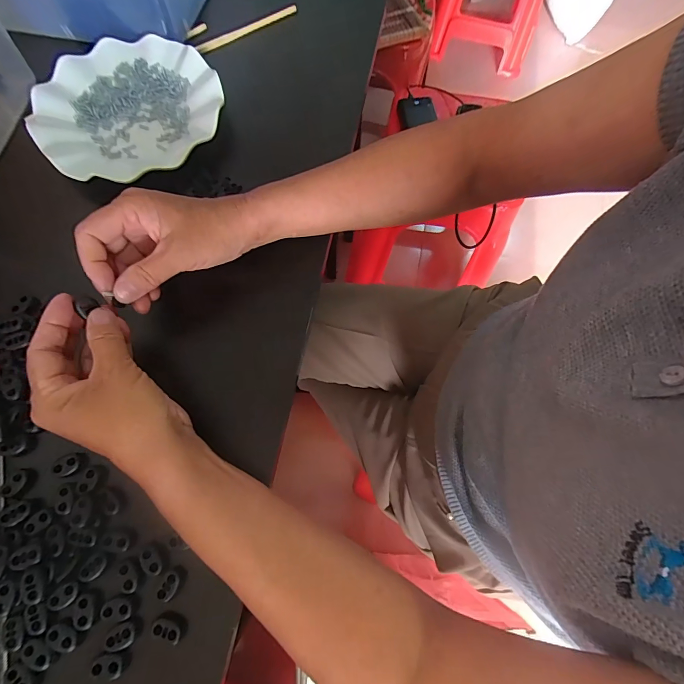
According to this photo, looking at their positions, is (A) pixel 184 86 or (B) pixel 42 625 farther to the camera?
(A) pixel 184 86

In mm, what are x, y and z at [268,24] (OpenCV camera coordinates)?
(-89, -385, 443)

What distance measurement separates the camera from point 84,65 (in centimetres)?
39.4

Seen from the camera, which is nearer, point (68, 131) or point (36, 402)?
point (36, 402)

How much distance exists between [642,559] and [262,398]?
284mm

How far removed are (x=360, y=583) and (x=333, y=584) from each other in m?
0.018

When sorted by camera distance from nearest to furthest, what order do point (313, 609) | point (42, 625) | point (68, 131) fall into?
point (313, 609) < point (42, 625) < point (68, 131)

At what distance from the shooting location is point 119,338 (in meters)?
0.255

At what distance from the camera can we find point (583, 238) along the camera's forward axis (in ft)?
0.875

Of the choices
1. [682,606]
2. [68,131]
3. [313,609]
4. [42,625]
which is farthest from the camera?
[68,131]

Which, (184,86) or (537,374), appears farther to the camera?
(184,86)

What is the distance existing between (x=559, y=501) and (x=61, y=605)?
32.8 cm

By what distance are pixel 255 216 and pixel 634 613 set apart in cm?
31.1

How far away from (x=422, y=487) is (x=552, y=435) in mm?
217

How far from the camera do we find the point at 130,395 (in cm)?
23.1

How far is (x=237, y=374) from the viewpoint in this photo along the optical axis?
35.1 centimetres

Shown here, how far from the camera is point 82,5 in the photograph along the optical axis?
1.334 ft

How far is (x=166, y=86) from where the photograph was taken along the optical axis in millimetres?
399

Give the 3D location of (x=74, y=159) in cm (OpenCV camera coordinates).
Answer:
(-26.0, -17.8, 35.5)

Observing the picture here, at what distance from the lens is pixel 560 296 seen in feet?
0.876

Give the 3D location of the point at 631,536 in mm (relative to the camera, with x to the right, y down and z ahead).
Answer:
(133, 89, 168)

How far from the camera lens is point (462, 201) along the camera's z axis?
34.4 centimetres

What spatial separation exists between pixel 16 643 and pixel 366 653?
0.765ft
